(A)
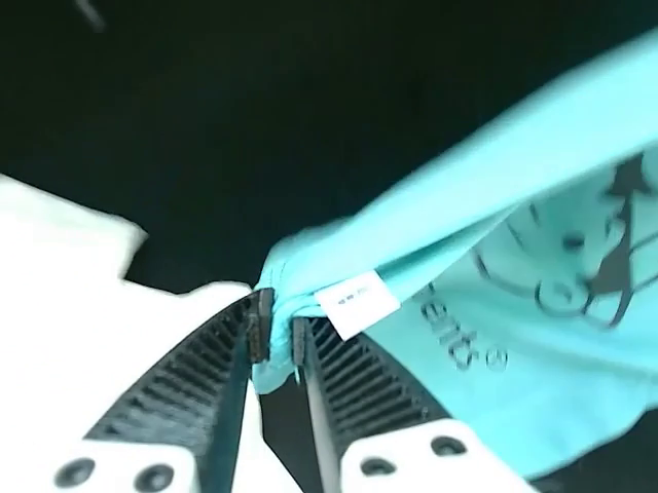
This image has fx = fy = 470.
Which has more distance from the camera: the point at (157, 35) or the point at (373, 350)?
Out of the point at (373, 350) and the point at (157, 35), the one further from the camera is the point at (157, 35).
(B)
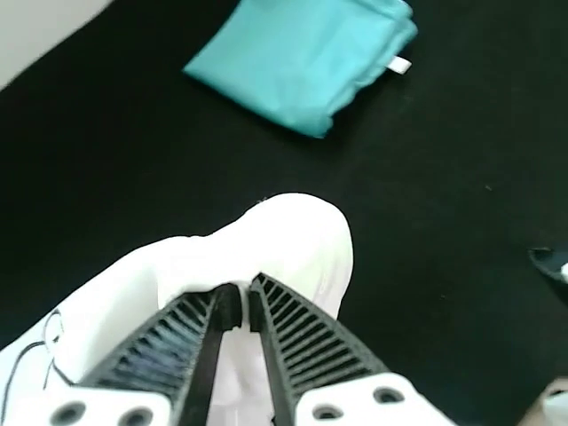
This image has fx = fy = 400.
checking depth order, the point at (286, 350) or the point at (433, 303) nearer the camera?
Of the point at (286, 350) and the point at (433, 303), the camera is closer to the point at (286, 350).
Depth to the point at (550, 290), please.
By my estimate, the point at (550, 290) is 290 mm from the camera.
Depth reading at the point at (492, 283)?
Looking through the camera, the point at (492, 283) is about 297 mm away.
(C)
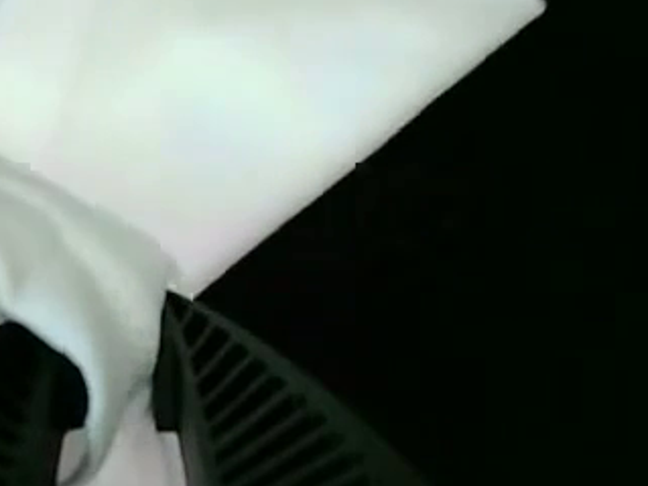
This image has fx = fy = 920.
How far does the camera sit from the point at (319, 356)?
The point at (319, 356) appears at a camera distance of 199 mm.
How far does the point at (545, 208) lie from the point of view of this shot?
From where the picture was taken, the point at (545, 208) is about 193 mm away.
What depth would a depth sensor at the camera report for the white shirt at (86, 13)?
Looking through the camera, the white shirt at (86, 13) is about 158 mm away.
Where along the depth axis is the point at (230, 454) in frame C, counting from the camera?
By my estimate, the point at (230, 454) in frame C is 99 mm from the camera.
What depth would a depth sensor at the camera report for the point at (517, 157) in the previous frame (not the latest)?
The camera sees the point at (517, 157) in the previous frame (not the latest) at a depth of 341 mm.
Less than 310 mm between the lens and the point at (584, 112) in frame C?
Yes
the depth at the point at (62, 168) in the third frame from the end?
The point at (62, 168) in the third frame from the end lies at roughly 225 mm from the camera.
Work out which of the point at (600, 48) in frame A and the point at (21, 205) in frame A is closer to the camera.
Of the point at (600, 48) in frame A and the point at (21, 205) in frame A, the lower depth value goes to the point at (600, 48) in frame A.
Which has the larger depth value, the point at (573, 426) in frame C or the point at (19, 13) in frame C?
Of the point at (573, 426) in frame C and the point at (19, 13) in frame C, the one farther from the camera is the point at (573, 426) in frame C.
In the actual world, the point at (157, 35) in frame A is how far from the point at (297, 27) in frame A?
Straight-line distance, the point at (157, 35) in frame A to the point at (297, 27) in frame A: 64 mm.
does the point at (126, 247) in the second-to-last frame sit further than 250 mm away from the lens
Yes
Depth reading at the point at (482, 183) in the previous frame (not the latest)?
The distance between the lens and the point at (482, 183) in the previous frame (not the latest) is 334 mm.
